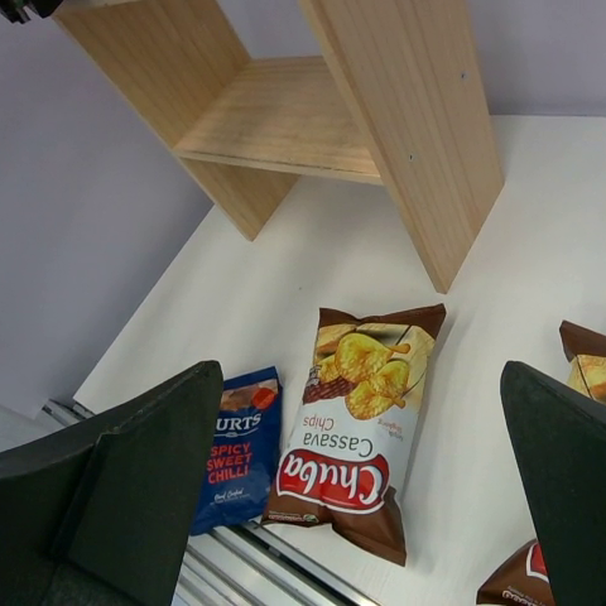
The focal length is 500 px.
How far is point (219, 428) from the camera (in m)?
0.644
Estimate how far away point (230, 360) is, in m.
0.741
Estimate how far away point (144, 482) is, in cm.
9.8
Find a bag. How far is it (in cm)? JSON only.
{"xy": [243, 461], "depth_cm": 60.5}
